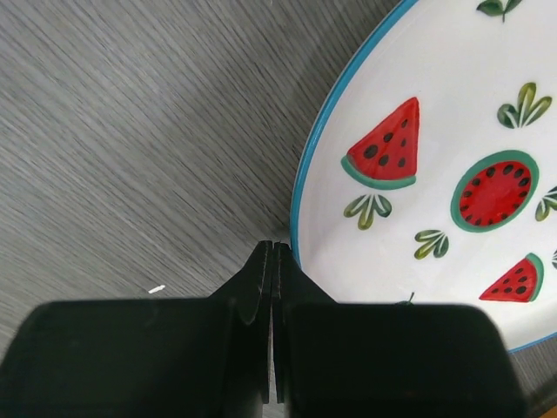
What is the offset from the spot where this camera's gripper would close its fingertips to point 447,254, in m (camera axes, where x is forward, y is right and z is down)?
(0.018, 0.086, 0.005)

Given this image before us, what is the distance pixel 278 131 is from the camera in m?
0.133

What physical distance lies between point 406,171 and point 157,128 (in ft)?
0.325

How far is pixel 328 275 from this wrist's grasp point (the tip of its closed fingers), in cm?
3.1

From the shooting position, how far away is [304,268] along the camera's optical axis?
0.153 m

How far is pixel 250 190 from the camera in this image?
14.4cm

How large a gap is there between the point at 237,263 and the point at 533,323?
0.606ft

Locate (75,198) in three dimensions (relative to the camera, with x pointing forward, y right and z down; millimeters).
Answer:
(135, -81, -4)

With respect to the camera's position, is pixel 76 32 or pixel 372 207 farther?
pixel 372 207

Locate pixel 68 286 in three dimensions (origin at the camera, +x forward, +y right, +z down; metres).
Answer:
(0.155, -0.097, 0.036)

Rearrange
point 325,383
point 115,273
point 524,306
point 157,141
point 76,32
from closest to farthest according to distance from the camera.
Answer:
point 325,383 → point 76,32 → point 157,141 → point 115,273 → point 524,306

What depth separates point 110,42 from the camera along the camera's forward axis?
0.360 ft

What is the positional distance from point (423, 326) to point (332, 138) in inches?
3.91

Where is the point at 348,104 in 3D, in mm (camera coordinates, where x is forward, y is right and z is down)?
(119, 24, -36)

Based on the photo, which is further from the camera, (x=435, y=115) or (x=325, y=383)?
(x=435, y=115)

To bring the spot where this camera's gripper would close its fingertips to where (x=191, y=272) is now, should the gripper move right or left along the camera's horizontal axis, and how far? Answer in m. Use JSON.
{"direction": "left", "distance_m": 0.039}

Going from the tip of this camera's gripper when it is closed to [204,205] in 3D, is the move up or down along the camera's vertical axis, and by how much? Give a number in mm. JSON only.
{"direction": "up", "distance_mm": 19}

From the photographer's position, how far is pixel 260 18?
0.370ft

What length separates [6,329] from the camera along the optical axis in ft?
0.533

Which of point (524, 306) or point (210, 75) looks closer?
point (210, 75)

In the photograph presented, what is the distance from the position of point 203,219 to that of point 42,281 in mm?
79

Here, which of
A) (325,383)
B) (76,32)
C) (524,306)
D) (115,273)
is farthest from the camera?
(524,306)

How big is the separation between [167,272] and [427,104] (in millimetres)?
132

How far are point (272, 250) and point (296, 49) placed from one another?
0.073m

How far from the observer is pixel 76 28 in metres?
0.106

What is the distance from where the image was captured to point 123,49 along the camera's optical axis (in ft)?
0.365

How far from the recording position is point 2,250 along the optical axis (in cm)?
14.1
